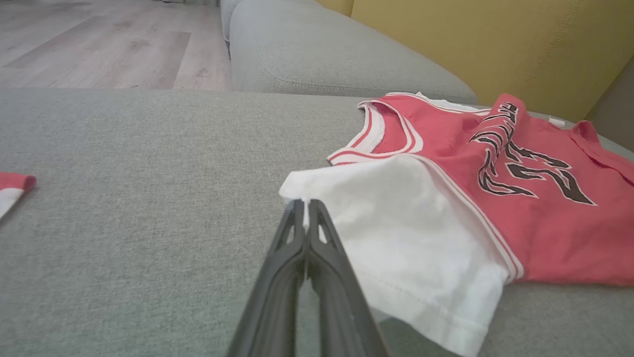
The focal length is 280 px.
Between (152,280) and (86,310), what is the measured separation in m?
0.028

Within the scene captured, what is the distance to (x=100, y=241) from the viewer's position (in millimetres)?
136

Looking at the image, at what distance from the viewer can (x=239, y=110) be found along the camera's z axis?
0.931 feet

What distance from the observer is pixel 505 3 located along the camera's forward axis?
0.677 m

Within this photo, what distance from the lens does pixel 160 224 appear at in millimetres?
151

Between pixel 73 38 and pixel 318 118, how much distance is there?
196.4 cm

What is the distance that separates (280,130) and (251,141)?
0.118 ft

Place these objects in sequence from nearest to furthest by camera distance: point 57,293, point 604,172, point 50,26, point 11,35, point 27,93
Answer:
point 57,293 < point 27,93 < point 604,172 < point 11,35 < point 50,26

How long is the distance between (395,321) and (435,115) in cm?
26.2

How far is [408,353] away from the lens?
125 mm

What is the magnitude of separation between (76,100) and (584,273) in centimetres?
44.3

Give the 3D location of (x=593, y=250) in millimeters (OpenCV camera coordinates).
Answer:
(200, 52, 196)

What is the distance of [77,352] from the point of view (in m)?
0.098

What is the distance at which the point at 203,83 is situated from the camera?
126.7cm

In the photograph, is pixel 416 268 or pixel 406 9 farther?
pixel 406 9

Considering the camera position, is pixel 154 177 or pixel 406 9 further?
pixel 406 9

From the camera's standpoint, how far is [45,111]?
0.232m

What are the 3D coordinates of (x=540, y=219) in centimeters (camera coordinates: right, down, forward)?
(16.6, 3.1, 20.6)

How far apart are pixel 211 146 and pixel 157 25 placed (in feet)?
7.728

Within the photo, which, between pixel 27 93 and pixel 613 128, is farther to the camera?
pixel 613 128

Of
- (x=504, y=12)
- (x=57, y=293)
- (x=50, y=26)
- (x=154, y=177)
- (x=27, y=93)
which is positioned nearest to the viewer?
(x=57, y=293)

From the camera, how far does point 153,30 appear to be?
184.3 cm

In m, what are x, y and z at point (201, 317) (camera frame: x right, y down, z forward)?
(-0.052, 0.062, 0.119)
